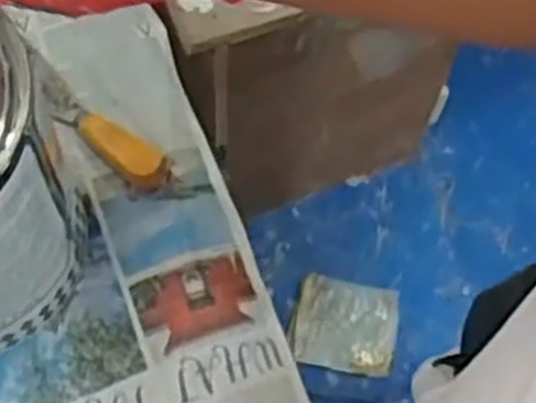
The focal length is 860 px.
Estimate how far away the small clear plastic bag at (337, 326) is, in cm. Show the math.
Edge pixels: (292, 317), (397, 337)
Real span ≈ 17.8 cm
Span in pixels = √((397 - 292)² + (337 - 317)²) = 107 px
Depth = focal length × real span / span in pixels = 860 × 17.8 / 107 = 143.1 cm
